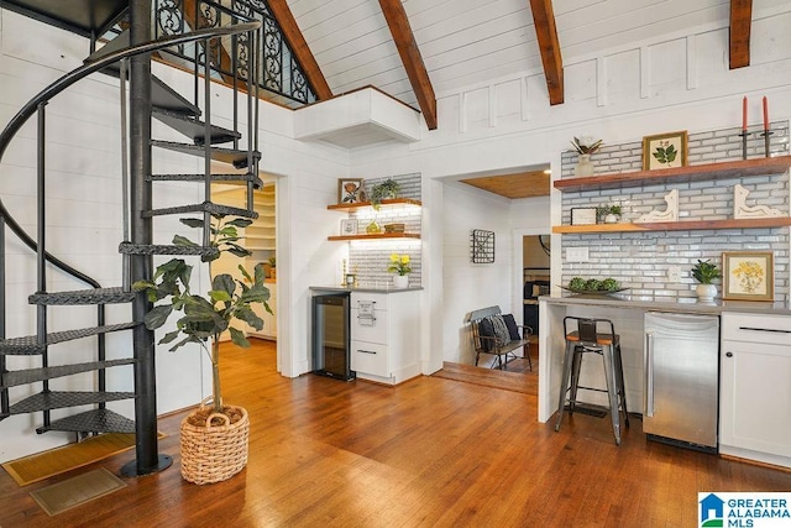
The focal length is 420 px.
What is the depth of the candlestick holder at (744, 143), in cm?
297.7
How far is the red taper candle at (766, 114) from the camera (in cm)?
293.2
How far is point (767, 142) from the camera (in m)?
2.934
